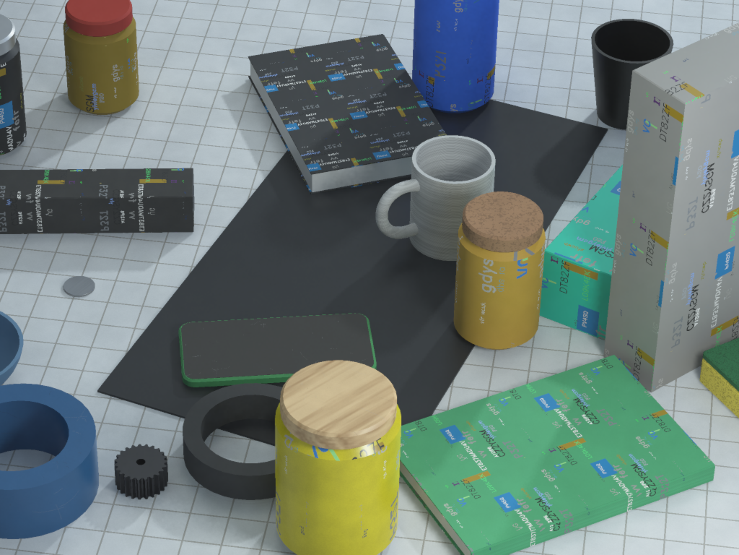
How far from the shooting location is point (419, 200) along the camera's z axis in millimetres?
1995

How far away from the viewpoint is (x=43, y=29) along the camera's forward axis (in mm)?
2283

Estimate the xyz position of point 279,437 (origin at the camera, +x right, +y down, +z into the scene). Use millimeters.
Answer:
(-62, 110, 1693)

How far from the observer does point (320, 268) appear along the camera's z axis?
6.578 ft

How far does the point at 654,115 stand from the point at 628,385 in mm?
229

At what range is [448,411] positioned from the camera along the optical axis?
1.85 meters

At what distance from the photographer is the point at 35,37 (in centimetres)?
227.2

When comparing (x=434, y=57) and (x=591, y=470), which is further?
(x=434, y=57)

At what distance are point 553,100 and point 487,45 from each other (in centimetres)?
9.6

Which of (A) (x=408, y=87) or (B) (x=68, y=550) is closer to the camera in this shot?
(B) (x=68, y=550)

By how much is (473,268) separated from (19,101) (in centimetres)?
46.3

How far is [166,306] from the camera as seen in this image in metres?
1.96

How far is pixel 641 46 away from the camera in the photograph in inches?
85.83

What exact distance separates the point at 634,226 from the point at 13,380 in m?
0.49

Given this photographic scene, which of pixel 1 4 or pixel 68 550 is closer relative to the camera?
pixel 68 550

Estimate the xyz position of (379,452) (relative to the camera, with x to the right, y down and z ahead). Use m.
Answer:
(0.007, 0.120, 1.680)

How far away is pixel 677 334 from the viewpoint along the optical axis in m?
1.87

